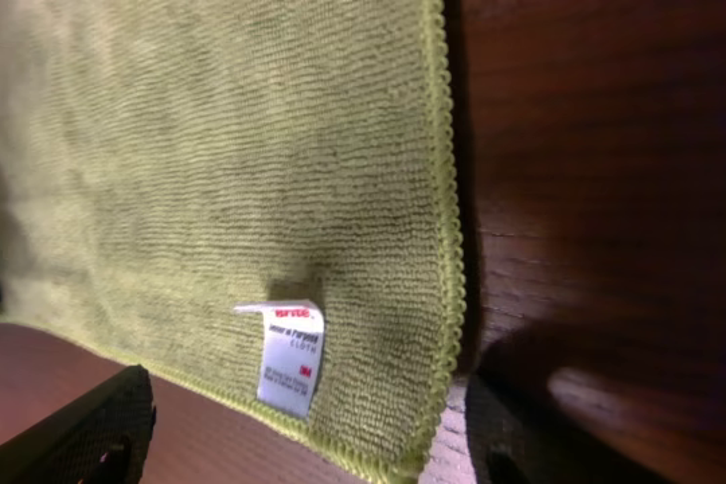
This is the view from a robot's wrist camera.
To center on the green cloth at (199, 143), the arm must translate left.
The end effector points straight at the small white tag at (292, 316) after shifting 0.4 cm left and 0.3 cm up.
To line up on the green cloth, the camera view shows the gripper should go up.
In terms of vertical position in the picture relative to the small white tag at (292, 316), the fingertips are further down.
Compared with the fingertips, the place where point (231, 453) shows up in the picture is lower.
